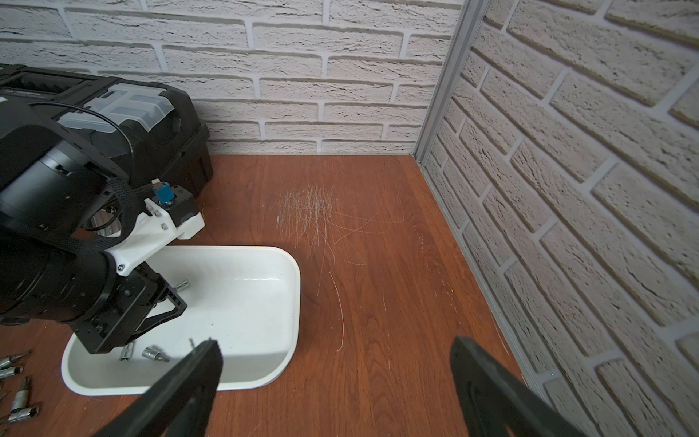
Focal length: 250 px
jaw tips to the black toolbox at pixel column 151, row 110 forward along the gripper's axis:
0.32 meters
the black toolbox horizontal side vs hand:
left
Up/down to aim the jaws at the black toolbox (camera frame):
up
